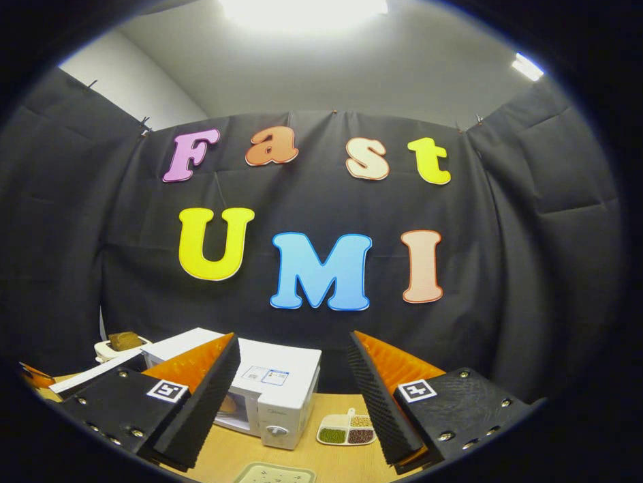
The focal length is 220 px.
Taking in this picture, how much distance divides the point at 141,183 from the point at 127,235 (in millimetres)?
303

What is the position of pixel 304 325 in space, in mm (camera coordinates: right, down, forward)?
(-54, 331, 707)

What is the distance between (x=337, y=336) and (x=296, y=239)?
0.42 meters

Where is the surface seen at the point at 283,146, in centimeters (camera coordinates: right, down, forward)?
(-15.2, -46.7, 85.5)

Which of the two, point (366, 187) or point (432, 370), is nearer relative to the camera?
point (432, 370)

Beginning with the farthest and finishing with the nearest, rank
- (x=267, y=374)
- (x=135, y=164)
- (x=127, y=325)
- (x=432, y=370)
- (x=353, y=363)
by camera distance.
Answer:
(x=135, y=164), (x=127, y=325), (x=267, y=374), (x=353, y=363), (x=432, y=370)

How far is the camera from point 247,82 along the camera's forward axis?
5.137 ft

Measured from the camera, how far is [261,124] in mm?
894

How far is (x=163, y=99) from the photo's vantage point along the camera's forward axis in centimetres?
134.1

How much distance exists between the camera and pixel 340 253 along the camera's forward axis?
2.500ft

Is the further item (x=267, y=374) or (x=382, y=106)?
(x=382, y=106)

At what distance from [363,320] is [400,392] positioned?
0.70m

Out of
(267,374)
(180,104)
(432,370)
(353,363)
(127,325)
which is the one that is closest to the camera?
(432,370)

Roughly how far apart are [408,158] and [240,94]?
6.587ft

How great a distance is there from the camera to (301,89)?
1679 mm

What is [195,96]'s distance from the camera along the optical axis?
1.64 metres

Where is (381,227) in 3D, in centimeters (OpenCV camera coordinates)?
(22.4, -5.8, 78.9)

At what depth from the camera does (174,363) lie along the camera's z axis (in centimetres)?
8.1

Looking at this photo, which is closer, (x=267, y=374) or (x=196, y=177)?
(x=267, y=374)

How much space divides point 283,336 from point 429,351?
0.56 meters

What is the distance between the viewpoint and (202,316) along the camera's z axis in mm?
692

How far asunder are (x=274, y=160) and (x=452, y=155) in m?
0.84

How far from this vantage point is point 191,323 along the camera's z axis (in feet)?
2.23
